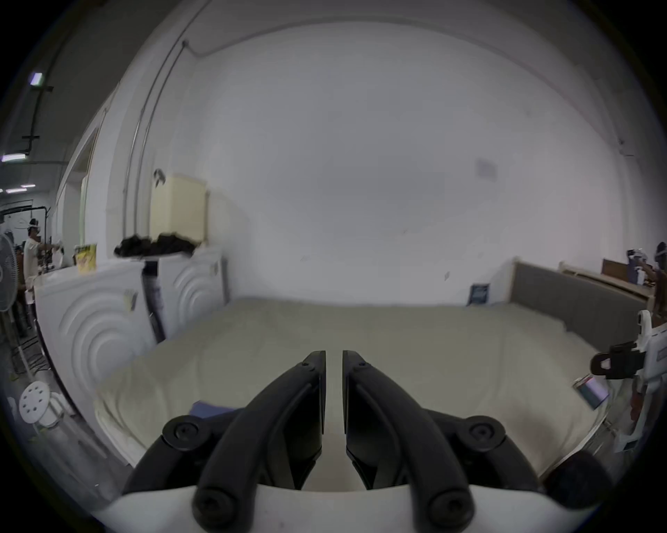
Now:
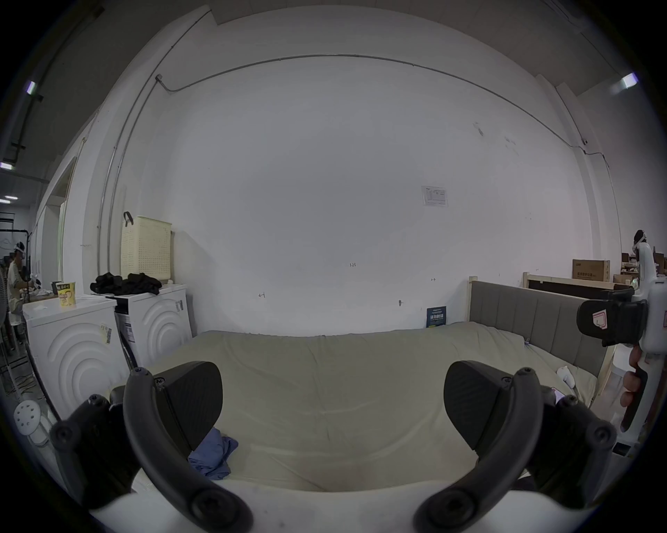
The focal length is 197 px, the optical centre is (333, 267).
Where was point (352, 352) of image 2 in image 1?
[403, 322]
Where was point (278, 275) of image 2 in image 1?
[324, 238]
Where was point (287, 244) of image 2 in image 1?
[335, 206]
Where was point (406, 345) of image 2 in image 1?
[456, 319]
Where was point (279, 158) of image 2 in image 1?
[326, 118]
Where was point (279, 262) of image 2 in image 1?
[326, 225]
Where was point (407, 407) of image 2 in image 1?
[473, 379]
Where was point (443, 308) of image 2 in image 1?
[487, 286]
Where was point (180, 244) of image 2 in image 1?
[214, 205]
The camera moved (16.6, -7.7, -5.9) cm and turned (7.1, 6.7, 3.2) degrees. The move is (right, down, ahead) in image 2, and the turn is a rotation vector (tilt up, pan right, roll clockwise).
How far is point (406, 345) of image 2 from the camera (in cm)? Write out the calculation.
Match in image 1: (456, 319)
Lens distortion: too large to triangulate
Depth ~ 102.8 cm
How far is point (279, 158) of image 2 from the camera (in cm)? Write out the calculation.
Match in image 1: (326, 118)
Lens distortion: too large to triangulate
Depth ~ 131.8 cm
